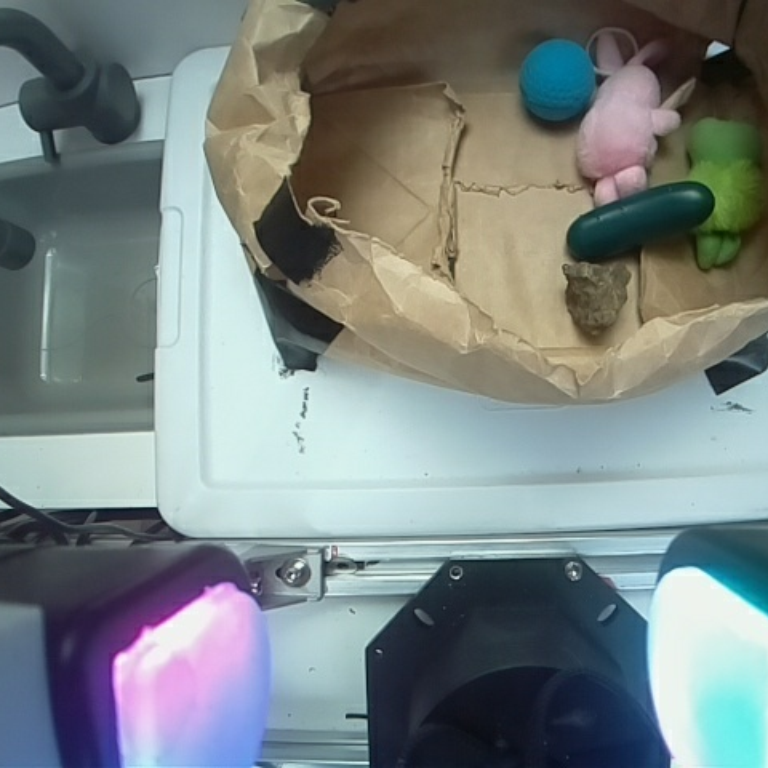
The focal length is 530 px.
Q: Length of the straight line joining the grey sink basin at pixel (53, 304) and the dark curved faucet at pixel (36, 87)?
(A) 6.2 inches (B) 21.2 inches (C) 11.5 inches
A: A
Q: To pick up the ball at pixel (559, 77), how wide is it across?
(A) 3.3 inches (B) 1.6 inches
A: B
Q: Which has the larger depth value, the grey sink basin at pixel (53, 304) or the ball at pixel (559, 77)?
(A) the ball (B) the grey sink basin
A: B
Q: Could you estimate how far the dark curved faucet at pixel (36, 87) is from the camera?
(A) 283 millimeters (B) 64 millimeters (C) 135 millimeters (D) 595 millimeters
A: A
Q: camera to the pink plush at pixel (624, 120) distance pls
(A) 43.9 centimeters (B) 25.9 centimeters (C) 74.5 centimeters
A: B
